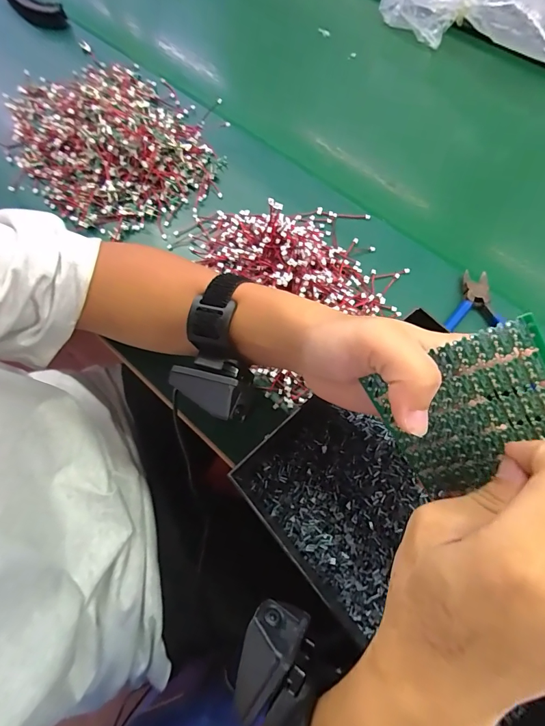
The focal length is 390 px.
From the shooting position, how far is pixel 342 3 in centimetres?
66.7

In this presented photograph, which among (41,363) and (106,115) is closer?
(41,363)

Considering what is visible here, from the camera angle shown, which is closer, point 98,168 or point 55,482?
point 55,482

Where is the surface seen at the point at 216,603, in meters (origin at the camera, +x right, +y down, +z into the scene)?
(-0.067, 0.287, 0.461)

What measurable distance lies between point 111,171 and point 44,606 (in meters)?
0.41

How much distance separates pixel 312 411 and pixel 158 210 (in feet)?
0.94

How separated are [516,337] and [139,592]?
16.78 inches

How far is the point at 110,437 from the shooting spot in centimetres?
45.6

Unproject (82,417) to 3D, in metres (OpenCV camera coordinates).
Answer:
(-0.202, 0.058, 0.412)

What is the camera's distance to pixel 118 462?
44.4 centimetres

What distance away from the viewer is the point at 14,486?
331mm

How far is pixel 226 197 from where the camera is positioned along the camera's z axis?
0.45m

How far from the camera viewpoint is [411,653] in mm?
161

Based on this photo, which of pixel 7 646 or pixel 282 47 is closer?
pixel 7 646

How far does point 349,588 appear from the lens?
0.867 feet

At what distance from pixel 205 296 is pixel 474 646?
0.23 metres

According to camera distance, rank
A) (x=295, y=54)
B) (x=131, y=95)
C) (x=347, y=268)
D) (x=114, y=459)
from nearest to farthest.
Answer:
(x=347, y=268)
(x=114, y=459)
(x=131, y=95)
(x=295, y=54)

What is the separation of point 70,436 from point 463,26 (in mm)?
772

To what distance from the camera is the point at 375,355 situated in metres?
0.18

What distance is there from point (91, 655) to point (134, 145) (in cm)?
51.8

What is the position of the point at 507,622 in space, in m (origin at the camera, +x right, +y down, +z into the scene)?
(0.083, 0.092, 0.136)

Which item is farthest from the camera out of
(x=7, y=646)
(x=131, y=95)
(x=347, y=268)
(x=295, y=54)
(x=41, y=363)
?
(x=295, y=54)

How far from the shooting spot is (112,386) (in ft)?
1.67
